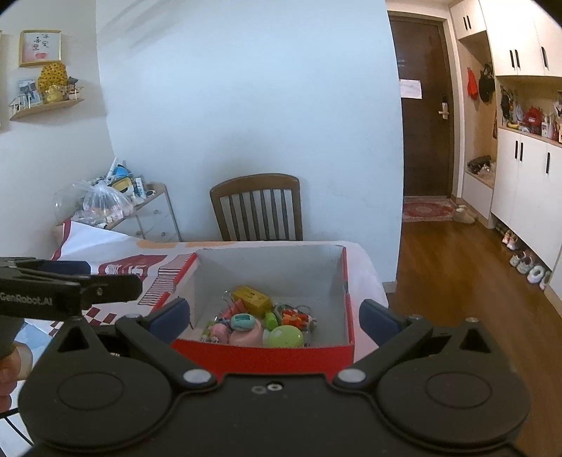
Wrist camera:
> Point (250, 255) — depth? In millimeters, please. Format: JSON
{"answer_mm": 476}
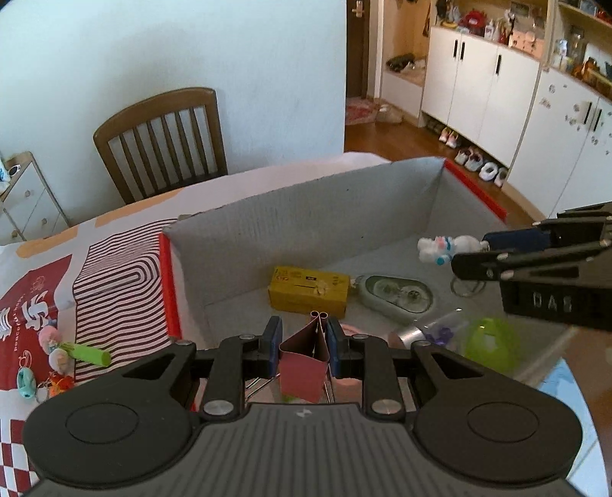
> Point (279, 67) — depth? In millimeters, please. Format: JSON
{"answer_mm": 891}
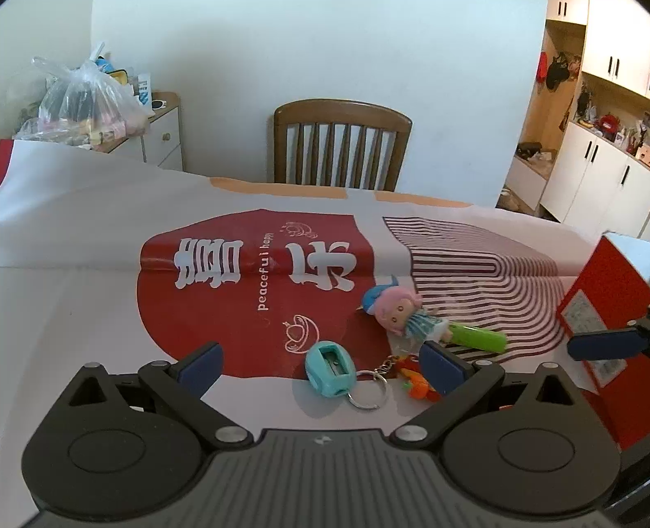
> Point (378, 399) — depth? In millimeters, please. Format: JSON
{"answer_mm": 190}
